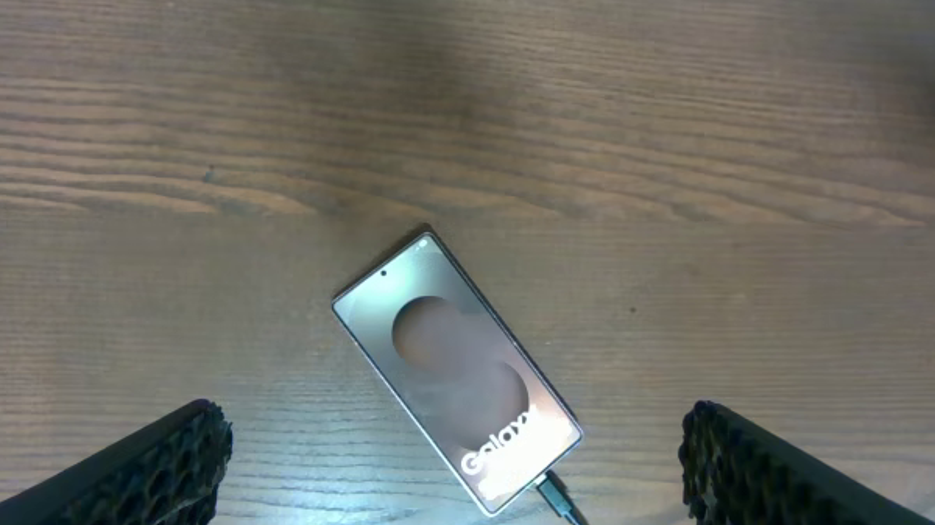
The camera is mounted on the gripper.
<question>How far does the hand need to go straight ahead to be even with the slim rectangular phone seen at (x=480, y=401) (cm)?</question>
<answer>16.8 cm</answer>
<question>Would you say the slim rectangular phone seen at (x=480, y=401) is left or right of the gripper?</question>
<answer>right</answer>
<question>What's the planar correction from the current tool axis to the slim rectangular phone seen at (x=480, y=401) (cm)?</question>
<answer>1.3 cm to the right / 14.6 cm down</answer>
